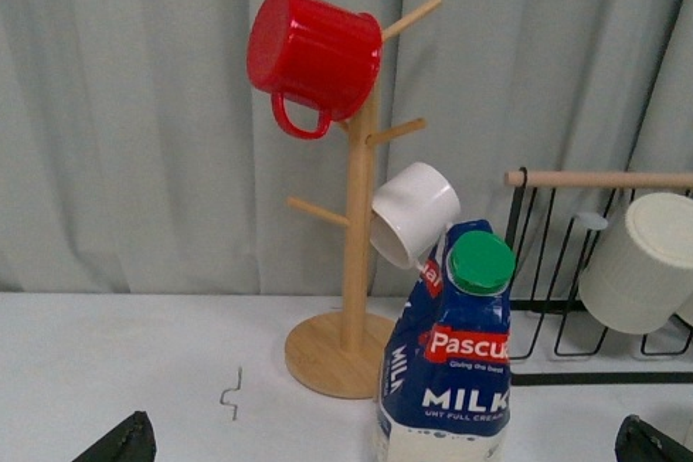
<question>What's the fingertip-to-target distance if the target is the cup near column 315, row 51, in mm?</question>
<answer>308 mm</answer>
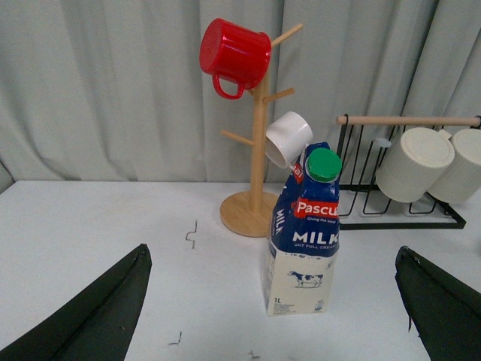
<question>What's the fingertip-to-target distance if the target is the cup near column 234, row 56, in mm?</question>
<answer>307 mm</answer>
